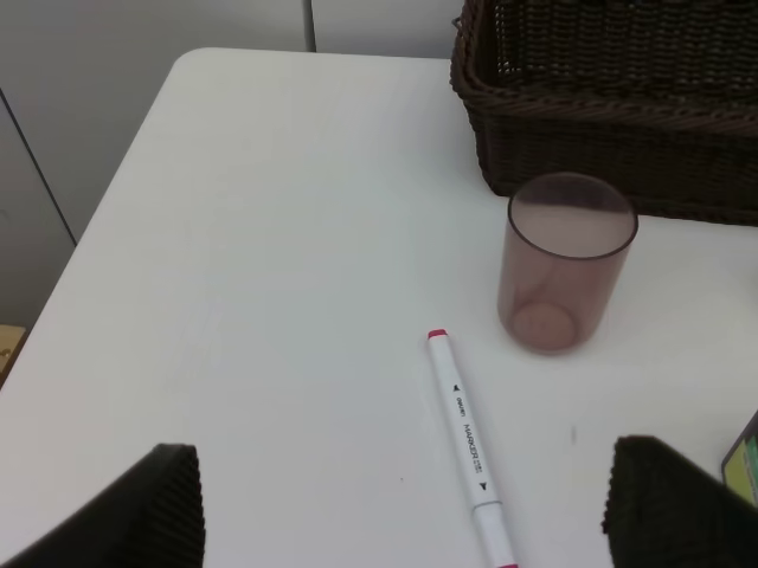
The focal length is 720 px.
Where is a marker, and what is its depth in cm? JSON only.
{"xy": [470, 444], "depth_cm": 35.9}
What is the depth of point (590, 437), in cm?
37.2
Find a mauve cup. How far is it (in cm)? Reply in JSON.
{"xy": [566, 264], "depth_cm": 34.3}
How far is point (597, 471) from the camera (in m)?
0.360
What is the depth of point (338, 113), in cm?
55.7
